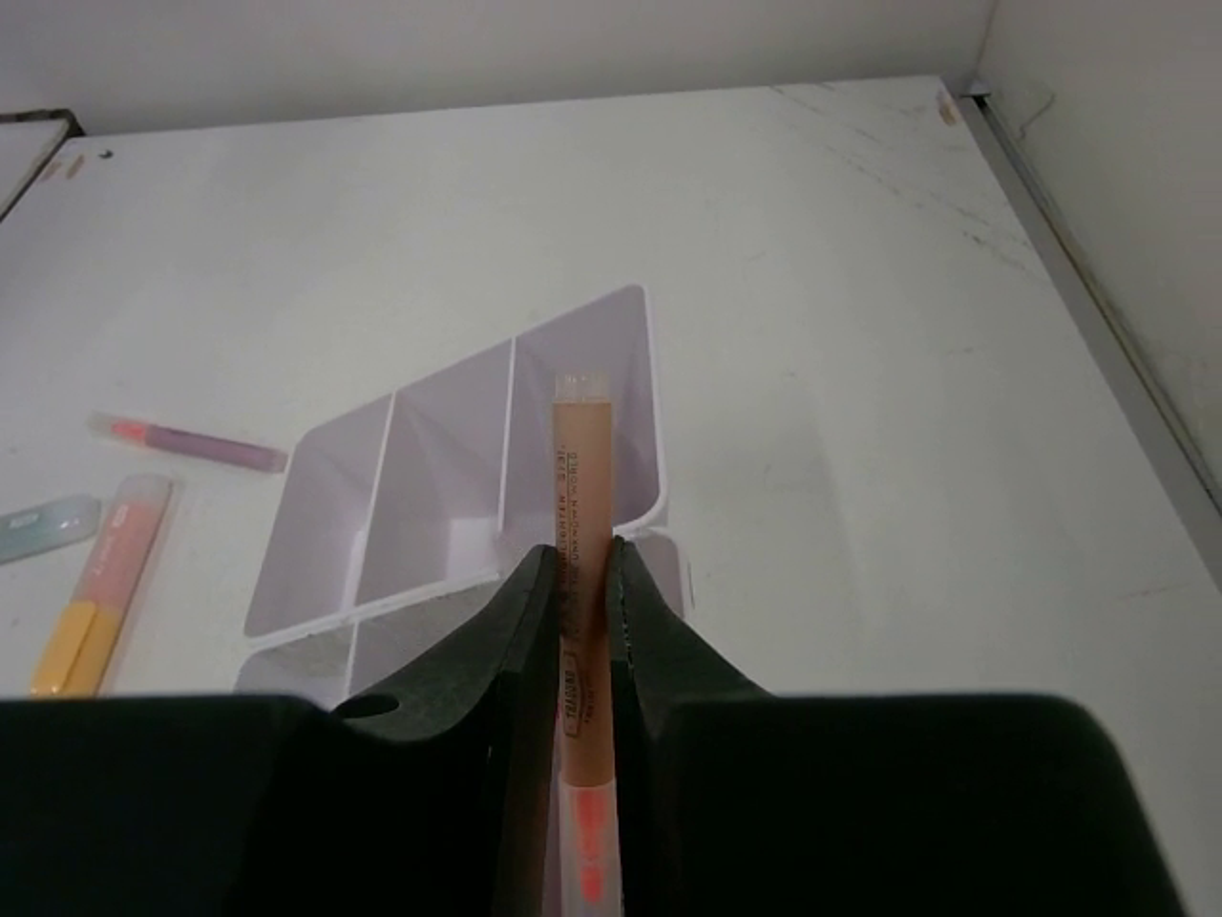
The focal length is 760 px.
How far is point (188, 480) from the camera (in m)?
0.38
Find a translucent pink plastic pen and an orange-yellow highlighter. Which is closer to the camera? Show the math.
Translucent pink plastic pen: pixel (159, 438), depth ≈ 39.6 cm
Orange-yellow highlighter: pixel (69, 669), depth ≈ 31.0 cm
Compare the depths: 31.0 < 39.6
Answer: orange-yellow highlighter
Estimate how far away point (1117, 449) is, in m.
0.36
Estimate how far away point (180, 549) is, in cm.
35.9
